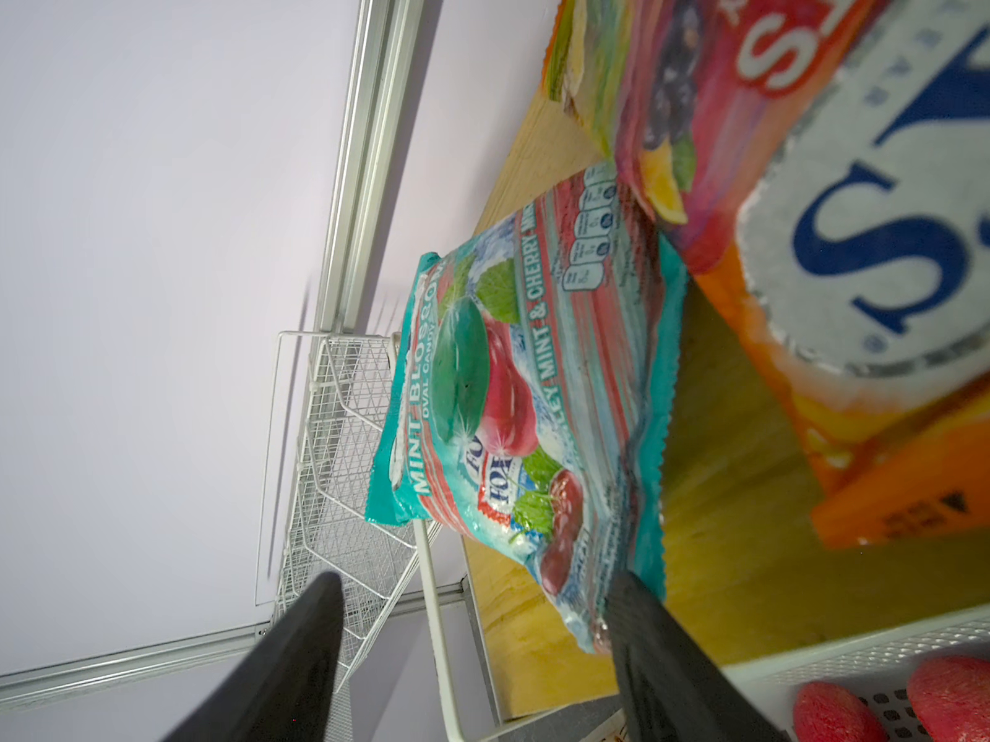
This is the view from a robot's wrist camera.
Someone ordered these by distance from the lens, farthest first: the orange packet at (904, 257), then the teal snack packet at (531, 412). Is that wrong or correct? wrong
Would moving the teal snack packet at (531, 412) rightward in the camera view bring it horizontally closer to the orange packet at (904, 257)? yes
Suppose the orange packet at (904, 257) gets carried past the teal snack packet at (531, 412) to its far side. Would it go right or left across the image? left
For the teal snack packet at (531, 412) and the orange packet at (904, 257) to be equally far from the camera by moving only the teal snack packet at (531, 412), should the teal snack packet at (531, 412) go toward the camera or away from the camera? toward the camera
